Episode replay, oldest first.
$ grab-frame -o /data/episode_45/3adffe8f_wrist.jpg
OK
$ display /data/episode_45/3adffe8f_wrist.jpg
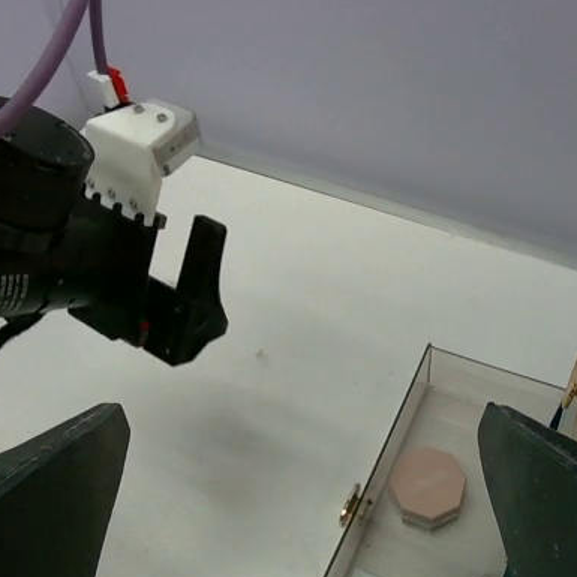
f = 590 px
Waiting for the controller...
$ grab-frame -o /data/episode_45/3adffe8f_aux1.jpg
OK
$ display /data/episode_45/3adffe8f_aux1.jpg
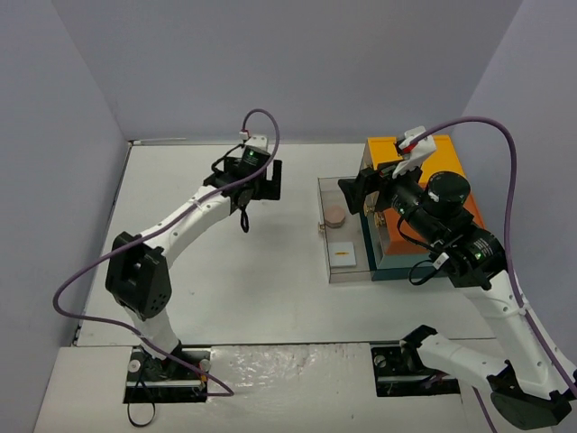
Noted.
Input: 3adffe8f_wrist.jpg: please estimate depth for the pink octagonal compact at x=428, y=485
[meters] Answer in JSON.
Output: {"value_m": 0.514}
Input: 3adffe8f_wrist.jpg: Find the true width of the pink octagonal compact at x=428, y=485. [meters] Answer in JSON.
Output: {"value_m": 0.063}
